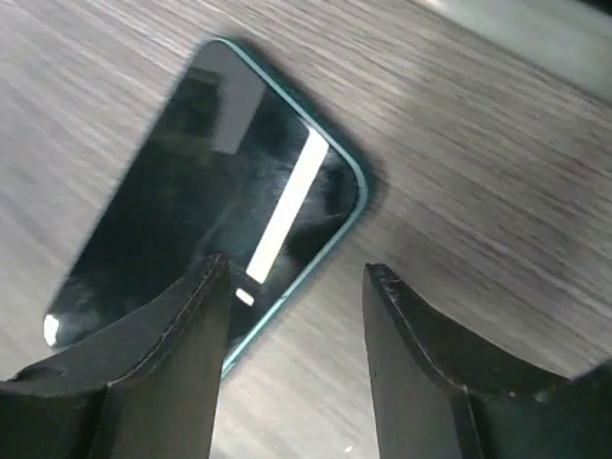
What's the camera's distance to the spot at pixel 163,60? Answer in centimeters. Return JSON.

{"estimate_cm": 18.1}

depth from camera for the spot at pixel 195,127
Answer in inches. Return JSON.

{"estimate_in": 6.8}

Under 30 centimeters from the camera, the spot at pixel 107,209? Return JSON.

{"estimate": true}

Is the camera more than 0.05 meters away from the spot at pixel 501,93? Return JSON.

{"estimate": true}

